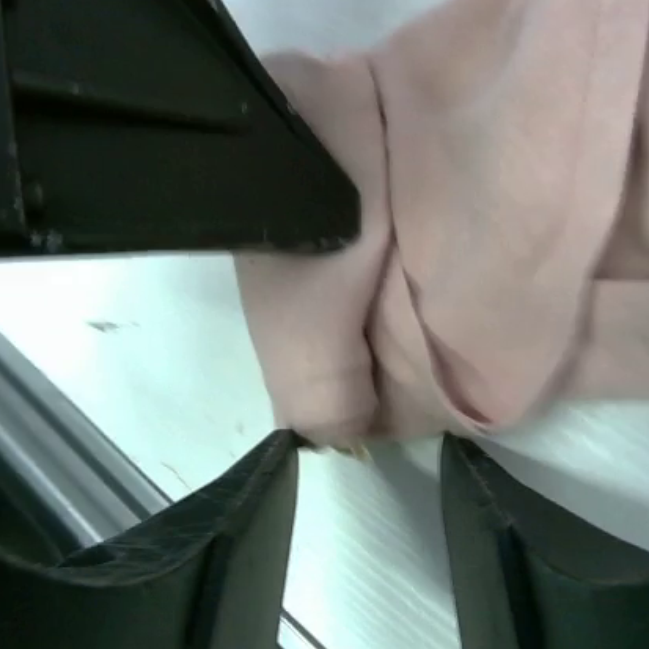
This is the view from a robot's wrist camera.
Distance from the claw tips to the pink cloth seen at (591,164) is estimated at 79 mm.
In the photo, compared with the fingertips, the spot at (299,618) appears lower.
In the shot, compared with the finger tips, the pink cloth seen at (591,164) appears higher.
